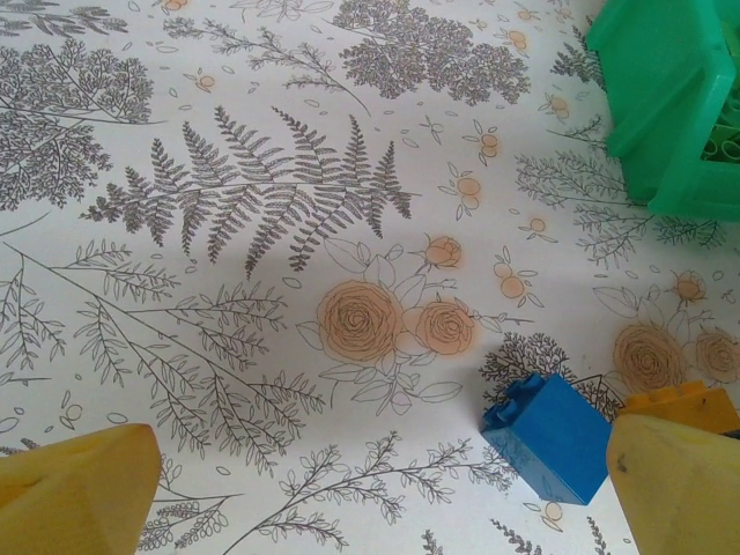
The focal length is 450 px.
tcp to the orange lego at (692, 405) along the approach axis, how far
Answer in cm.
7cm.
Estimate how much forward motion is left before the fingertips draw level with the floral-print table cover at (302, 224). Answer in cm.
14cm.
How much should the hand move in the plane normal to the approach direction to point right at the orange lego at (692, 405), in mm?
Right 127mm / down 54mm.
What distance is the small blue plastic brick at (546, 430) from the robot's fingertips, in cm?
10cm.
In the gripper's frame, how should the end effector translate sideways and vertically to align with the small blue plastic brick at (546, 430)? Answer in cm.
Right 6cm / down 6cm.
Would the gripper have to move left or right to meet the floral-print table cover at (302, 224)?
Left.
